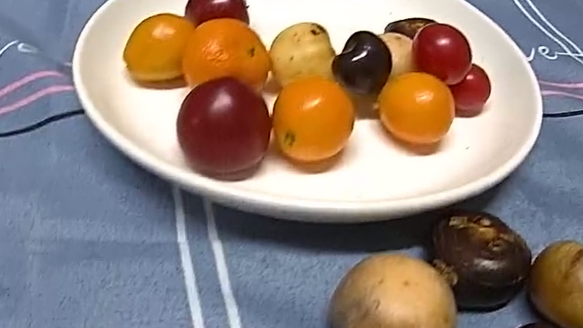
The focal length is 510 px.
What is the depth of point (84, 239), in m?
0.207
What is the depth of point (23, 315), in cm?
18.0
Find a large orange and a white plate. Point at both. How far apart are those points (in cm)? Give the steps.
Large orange: at (225, 45), depth ~ 23.3 cm
White plate: at (378, 180), depth ~ 23.3 cm
Gap across the image ~ 9.7 cm
Depth gap = 23.3 - 23.3 = 0.0 cm
Distance = sqrt(gap across the image**2 + depth gap**2) = sqrt(9.7**2 + 0.0**2) = 9.7 cm
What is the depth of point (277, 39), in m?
0.252
